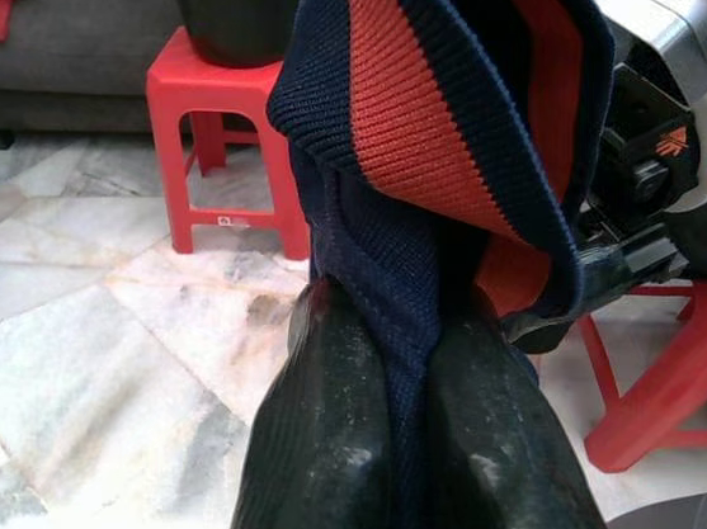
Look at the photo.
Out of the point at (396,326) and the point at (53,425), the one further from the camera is the point at (53,425).
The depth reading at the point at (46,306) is 107.8 cm.
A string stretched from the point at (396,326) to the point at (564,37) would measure 4.2 cm.
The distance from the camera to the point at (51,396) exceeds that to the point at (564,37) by 88.1 cm.
